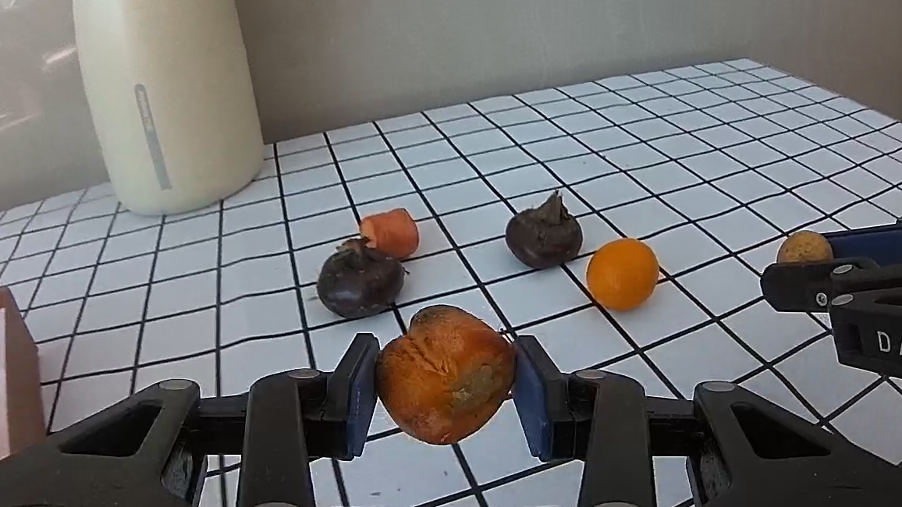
Q: Suppose the brown-orange fruit at pixel <445, 376> leans over sideways onto the cream thermos jug at pixel <163, 58>. Which side of the brown-orange fruit at pixel <445, 376> should be propped, right or left, camera's view?
A: Left.
Q: For a person standing opposite the camera and facing it, which side of the cream thermos jug at pixel <163, 58> is the brown-orange fruit at pixel <445, 376> on from their point of view, left or right?
A: Left.
Q: Counting pixel rows from the top of the image, which of the brown-orange fruit at pixel <445, 376> or the cream thermos jug at pixel <163, 58> has the lower row index?
A: The cream thermos jug.
Q: Reading the picture as a north-up map, is the brown-orange fruit at pixel <445, 376> further south than the cream thermos jug at pixel <163, 58>?
A: Yes.
